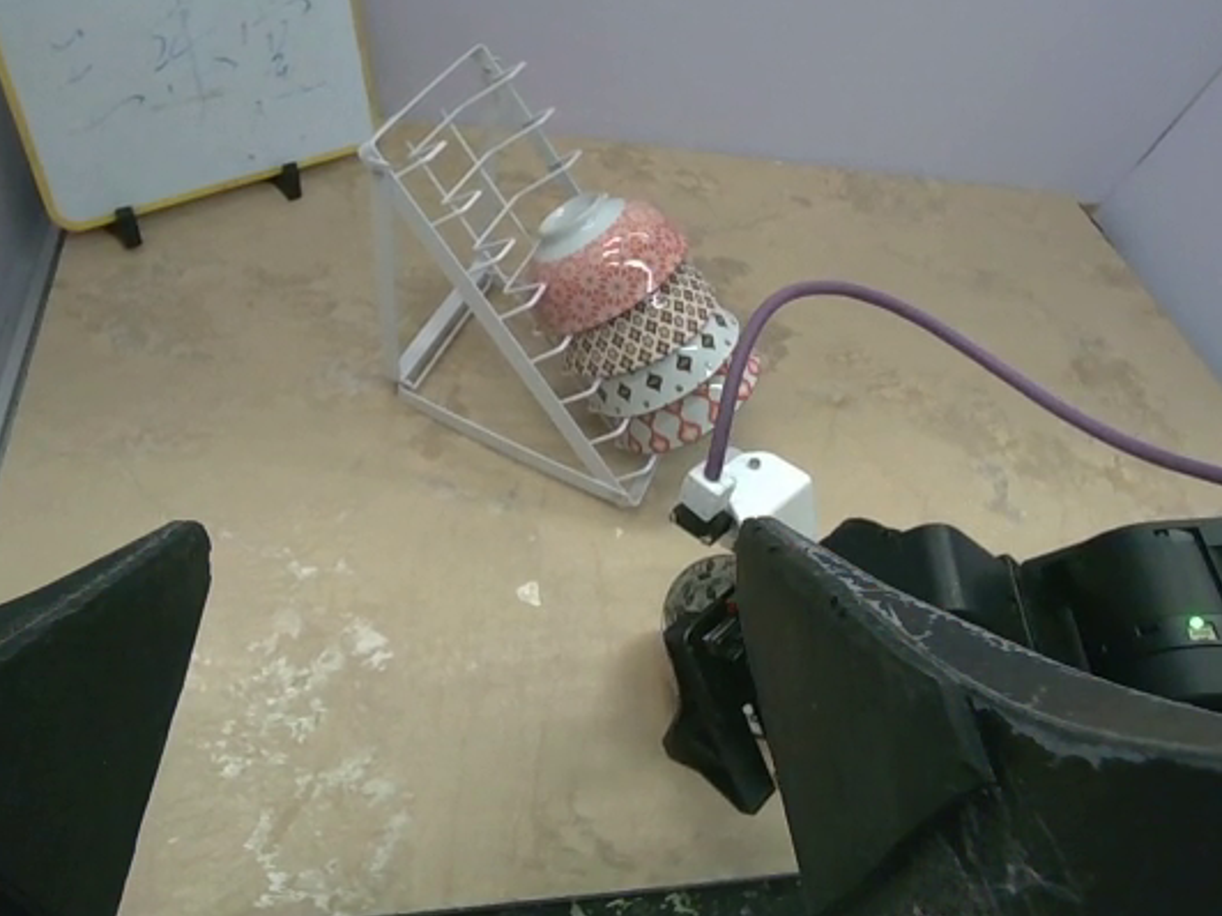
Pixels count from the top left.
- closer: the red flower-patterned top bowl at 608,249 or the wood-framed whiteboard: red flower-patterned top bowl
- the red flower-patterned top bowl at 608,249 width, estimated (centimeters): 9.4
